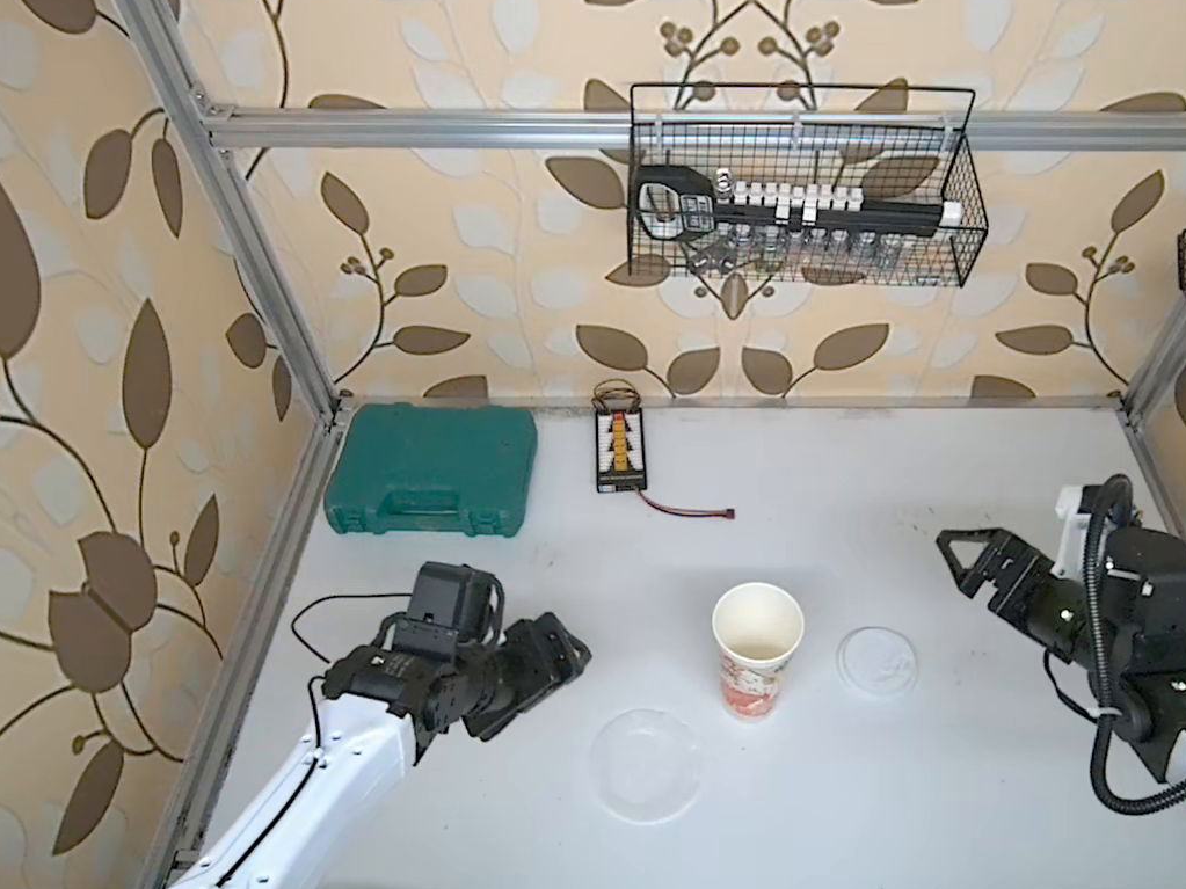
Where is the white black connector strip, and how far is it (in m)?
(762, 198), 0.830 m
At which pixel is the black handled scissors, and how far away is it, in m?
(685, 181), 0.820 m
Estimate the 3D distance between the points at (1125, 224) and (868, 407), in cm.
39.2
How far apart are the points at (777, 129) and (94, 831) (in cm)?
97.9
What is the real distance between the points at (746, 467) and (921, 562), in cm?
27.0
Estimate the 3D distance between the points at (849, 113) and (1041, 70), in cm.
20.2
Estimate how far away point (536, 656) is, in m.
0.751
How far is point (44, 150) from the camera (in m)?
0.733
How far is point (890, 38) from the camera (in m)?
0.884
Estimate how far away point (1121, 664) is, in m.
0.625
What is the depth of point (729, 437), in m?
1.214
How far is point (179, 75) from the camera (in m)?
0.893
